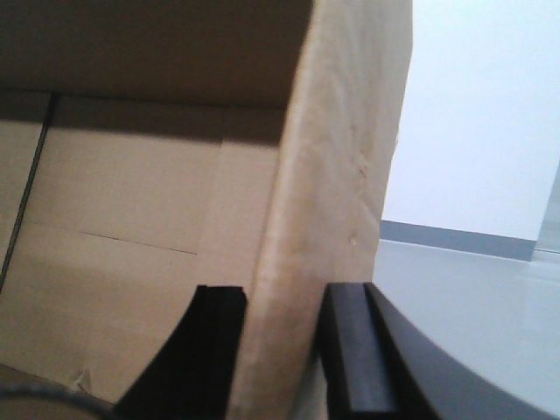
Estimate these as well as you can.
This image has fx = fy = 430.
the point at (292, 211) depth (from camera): 9.1cm.
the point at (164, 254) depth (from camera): 36.4cm.
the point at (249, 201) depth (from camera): 34.9cm.
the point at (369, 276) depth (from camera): 21.9cm.
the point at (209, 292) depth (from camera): 11.0cm.
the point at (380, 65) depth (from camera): 16.0cm.
